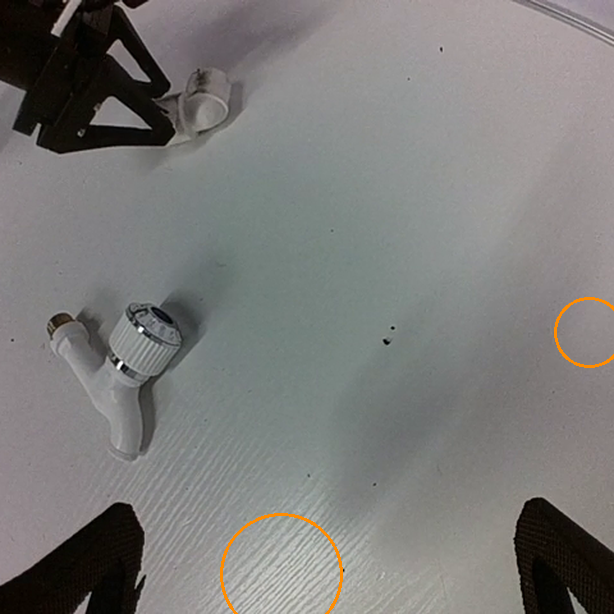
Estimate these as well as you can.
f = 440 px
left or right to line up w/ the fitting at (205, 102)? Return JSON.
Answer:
{"value": "left"}
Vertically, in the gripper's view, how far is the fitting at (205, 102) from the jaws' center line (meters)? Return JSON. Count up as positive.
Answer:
{"up_m": 0.092}
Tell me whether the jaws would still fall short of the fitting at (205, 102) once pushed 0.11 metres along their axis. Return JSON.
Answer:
{"value": true}
